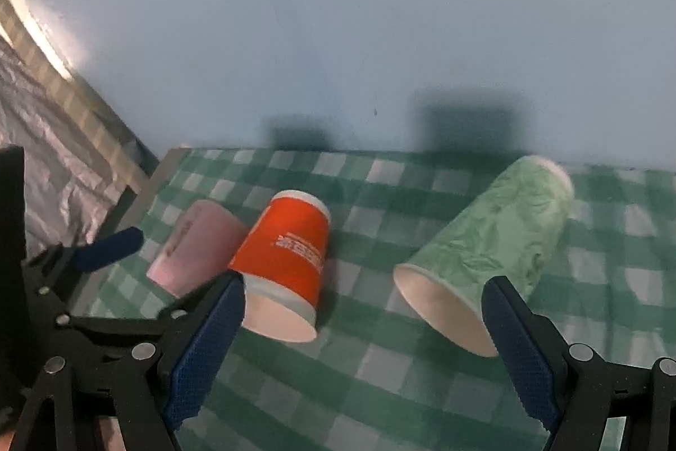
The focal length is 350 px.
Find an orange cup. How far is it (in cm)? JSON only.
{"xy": [279, 260], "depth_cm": 23.6}
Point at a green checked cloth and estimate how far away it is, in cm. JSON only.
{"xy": [370, 438], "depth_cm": 19.8}
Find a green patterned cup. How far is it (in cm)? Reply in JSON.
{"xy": [507, 232], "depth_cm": 18.9}
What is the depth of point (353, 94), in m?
0.326
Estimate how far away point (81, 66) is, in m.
0.452
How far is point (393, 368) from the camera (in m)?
0.228
